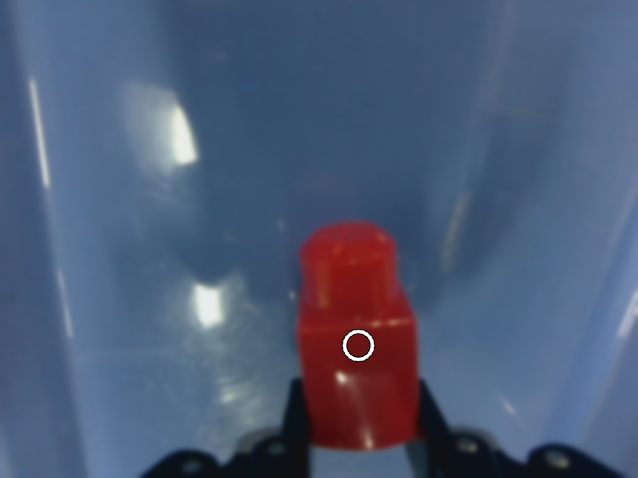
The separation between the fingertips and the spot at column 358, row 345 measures 4.4 cm.
